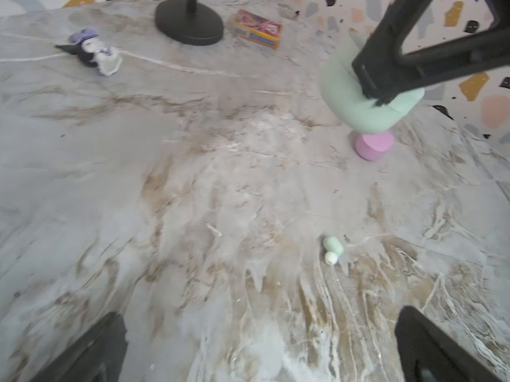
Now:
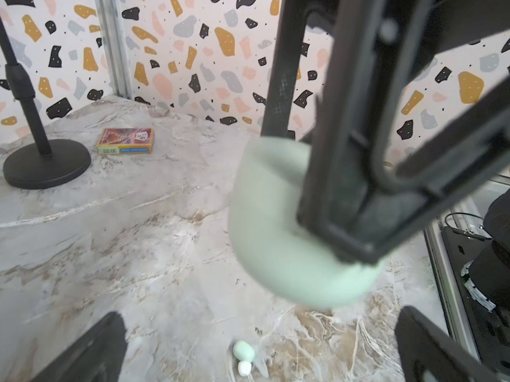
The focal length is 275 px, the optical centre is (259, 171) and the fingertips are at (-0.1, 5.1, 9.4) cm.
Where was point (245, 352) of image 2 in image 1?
[335, 246]
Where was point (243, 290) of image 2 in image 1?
[339, 201]
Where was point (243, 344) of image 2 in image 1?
[335, 240]
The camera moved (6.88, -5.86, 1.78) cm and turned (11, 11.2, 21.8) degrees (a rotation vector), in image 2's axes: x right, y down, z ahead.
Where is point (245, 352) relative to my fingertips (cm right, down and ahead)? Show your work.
Match in image 1: (335, 246)
Lens distortion: small, but non-square pixels can throw off triangulation
Depth ≈ 25.9 cm
Right of the camera ≈ -1.3 cm
Down from the camera ≈ 15.9 cm
Offset = (right, down, depth) - fingertips = (-1.3, 15.9, 25.9) - (-0.1, 5.1, 9.4) = (-1.2, 10.8, 16.5) cm
Between the fingers? no
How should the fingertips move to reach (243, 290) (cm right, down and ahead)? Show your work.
Match in image 1: (339, 201)
Lens distortion: small, but non-square pixels can throw off triangulation
Depth ≈ 32.0 cm
Right of the camera ≈ -1.8 cm
Down from the camera ≈ 13.0 cm
Offset = (right, down, depth) - fingertips = (-1.8, 13.0, 32.0) - (-0.1, 5.1, 9.4) = (-1.7, 7.9, 22.6) cm
Between the fingers? no
